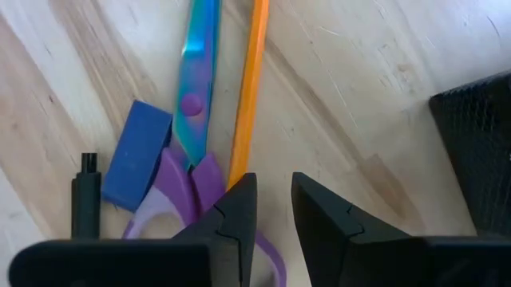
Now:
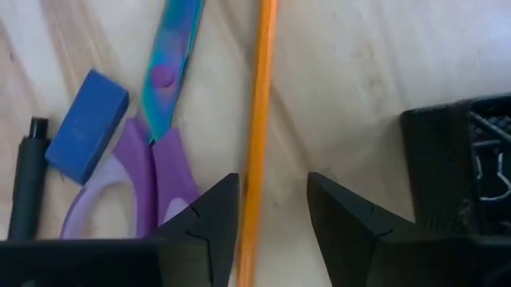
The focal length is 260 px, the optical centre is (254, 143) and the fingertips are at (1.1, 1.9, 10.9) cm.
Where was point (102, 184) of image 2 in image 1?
[148, 216]
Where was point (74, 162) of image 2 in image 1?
[129, 191]
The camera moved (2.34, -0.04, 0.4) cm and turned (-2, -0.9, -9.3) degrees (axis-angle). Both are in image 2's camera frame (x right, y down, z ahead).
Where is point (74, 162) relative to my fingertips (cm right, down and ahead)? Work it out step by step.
Same point in image 1: (129, 191)
Lens distortion: small
With the camera's turn undone = (129, 191) rotated by (2, 0.9, 9.3) degrees = (129, 161)
Disparity in x = 129 - 74 = 55 px
Pixels from centre = 129 - 254 = -125 px
Depth = (focal length * move right - pixels from centre * move ahead) / disparity = (260 * 2.34 - (-125) * 0.4) / 55 = (608.4 - (-50)) / 55 = 658.4 / 55 = 12.0 cm
Right of the camera = (x - centre x) * depth / focal length = (74 - 254) * 12.0 / 260 = -8.3 cm
Down from the camera = (y - centre y) * depth / focal length = (162 - 143) * 12.0 / 260 = 0.9 cm
From the fingertips = (right, down, depth) - fingertips = (-8.3, 0.9, 12.0) - (1.1, 1.9, 10.9) = (-9.4, -1.0, 1.1) cm
If I closed now, would that point be between the fingertips? no
